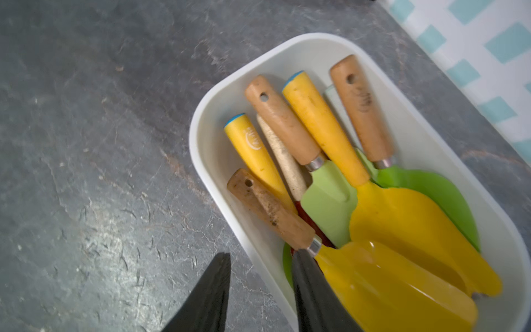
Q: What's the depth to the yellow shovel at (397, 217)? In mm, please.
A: around 149 millimetres
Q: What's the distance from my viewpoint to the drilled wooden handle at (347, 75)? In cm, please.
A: around 15 centimetres
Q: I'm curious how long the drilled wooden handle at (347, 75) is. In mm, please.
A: around 82 millimetres
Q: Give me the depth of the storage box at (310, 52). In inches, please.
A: around 7 inches
